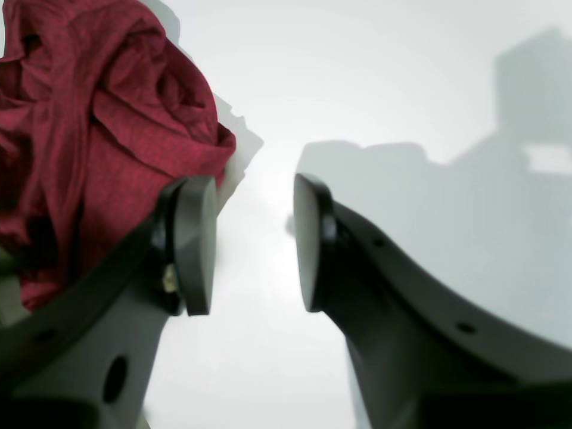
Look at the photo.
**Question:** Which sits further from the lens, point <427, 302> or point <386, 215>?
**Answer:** Point <386, 215>

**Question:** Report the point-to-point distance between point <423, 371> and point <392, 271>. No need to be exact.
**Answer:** 2 cm

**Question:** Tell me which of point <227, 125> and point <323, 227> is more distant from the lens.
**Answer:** Point <227, 125>

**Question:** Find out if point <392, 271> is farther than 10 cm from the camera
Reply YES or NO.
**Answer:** NO

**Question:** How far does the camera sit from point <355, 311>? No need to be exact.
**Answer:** 8 cm

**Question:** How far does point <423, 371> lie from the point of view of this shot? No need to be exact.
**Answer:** 6 cm

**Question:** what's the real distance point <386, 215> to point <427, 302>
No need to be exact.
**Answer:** 13 cm

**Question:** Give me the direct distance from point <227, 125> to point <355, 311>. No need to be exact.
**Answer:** 16 cm

